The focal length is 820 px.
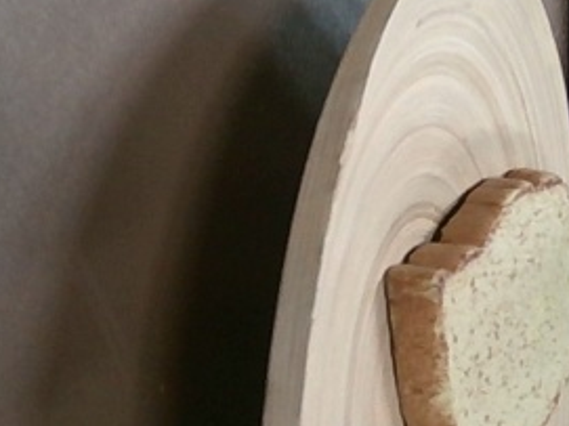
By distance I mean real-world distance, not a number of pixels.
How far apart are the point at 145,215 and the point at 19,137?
37 mm

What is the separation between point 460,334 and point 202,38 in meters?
0.13

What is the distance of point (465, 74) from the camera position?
26.8 cm

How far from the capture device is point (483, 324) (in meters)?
0.27

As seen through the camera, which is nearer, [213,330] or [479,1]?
[213,330]

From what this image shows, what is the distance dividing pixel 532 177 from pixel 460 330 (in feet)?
0.27

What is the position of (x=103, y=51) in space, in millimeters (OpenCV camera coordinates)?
(-34, -31, 160)

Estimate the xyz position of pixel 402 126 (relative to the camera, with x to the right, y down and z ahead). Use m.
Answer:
(0.035, -0.025, 0.238)

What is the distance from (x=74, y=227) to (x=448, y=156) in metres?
0.16

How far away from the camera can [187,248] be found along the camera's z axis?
0.601 ft

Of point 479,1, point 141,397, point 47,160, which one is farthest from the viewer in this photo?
point 479,1

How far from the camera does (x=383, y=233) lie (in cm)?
24.2

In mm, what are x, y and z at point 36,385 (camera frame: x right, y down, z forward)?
(-43, 30, 143)

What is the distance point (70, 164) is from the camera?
0.15m

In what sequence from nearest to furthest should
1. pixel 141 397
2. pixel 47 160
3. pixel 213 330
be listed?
1. pixel 47 160
2. pixel 141 397
3. pixel 213 330

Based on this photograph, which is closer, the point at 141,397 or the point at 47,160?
the point at 47,160

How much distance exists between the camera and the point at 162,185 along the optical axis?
0.18 m

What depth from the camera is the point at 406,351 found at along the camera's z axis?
0.841 ft

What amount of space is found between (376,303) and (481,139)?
0.280ft

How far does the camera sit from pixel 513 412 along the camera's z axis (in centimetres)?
30.8

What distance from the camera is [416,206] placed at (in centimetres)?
26.3

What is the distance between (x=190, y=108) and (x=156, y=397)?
64 millimetres
